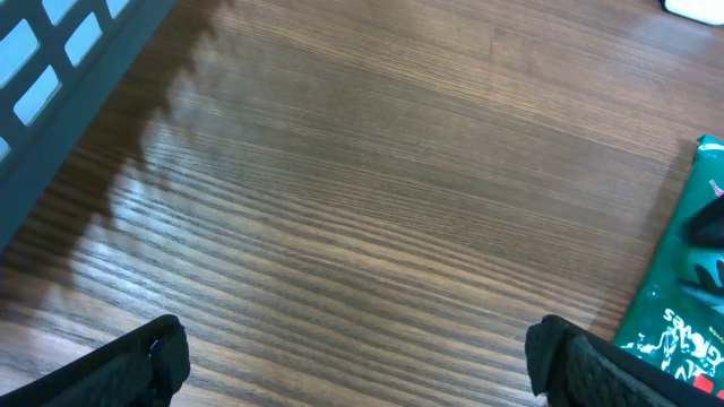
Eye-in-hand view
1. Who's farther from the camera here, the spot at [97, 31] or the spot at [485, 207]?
spot at [485, 207]
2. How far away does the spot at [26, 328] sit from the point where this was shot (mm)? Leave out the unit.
161
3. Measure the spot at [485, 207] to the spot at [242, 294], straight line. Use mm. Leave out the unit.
156
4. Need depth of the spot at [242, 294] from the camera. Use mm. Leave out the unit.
185
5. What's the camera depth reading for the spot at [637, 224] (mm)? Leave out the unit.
257
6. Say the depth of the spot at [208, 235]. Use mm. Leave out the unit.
194
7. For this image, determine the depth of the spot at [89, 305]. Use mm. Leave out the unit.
169
